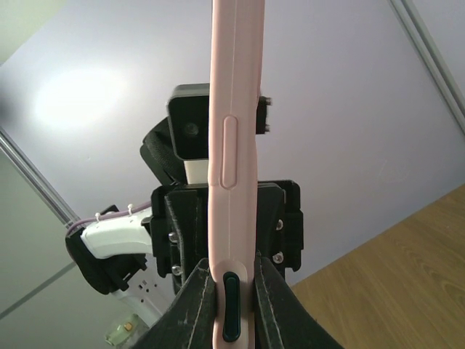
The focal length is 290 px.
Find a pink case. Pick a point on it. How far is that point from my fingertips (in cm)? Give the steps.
Where the fingertips would meet: pixel (235, 273), depth ≈ 9.6 cm
Pink case: pixel (237, 18), depth ≈ 6.7 cm
Ahead = object depth - fingertip depth = 6.7 - 9.6 = -2.9 cm
Right of the fingertips ≈ 0.1 cm
Down from the fingertips ≈ -7.0 cm
Distance = √(ahead² + right² + down²) = √((-2.9)² + 0.1² + (-7.0)²) = 7.6 cm
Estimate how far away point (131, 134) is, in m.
0.769
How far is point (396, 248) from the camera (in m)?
0.655
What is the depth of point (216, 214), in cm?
7.3
